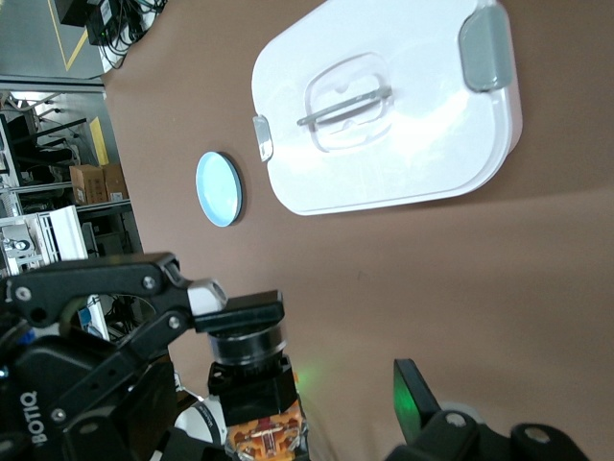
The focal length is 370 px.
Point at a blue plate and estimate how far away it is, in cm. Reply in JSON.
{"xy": [218, 182], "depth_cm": 89.0}
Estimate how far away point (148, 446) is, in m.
0.123
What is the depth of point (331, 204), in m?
0.470
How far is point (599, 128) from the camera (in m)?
0.388
